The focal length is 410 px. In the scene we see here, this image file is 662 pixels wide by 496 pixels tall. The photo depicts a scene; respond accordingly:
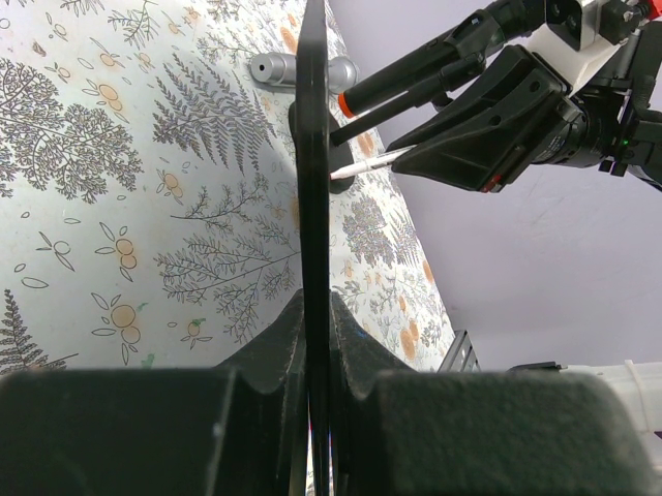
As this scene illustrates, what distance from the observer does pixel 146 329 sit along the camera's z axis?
0.670 ft

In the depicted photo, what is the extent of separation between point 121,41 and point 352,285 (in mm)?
286

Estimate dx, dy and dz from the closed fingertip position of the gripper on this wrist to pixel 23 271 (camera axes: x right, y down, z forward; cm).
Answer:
(-12.2, -1.0, 1.6)

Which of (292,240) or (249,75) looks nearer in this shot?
(292,240)

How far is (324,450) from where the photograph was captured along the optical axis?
0.341ft

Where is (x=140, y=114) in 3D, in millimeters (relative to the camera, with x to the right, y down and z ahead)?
(-113, -85, 249)

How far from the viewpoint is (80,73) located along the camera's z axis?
22.1cm

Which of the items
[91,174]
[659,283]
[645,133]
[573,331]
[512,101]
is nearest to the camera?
[91,174]

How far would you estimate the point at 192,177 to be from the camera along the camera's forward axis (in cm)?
27.1

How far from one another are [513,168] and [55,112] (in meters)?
0.31

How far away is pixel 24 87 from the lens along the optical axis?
0.629 ft

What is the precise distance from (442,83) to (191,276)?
307mm

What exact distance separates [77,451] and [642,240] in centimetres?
77.3

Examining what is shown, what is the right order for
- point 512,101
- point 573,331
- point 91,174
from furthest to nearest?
1. point 573,331
2. point 512,101
3. point 91,174

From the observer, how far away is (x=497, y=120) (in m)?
0.30

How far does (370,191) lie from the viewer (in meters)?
0.58

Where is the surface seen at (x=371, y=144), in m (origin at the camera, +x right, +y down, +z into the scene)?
(0.080, -0.176, 0.664)

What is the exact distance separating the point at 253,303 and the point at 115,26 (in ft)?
0.66

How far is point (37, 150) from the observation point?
0.613 ft

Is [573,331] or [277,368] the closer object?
[277,368]

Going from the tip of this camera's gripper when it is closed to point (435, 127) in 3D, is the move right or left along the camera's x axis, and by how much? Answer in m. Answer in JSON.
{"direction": "right", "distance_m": 0.090}

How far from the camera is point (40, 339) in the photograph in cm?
16.2

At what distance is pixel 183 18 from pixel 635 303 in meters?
0.73

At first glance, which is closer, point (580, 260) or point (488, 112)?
point (488, 112)

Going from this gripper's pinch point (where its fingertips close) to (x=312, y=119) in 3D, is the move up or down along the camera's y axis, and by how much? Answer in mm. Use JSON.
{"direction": "up", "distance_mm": 42}

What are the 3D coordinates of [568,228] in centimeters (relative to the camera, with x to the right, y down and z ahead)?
(40.0, -3.7, 65.4)

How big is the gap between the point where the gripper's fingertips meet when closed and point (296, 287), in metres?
0.18
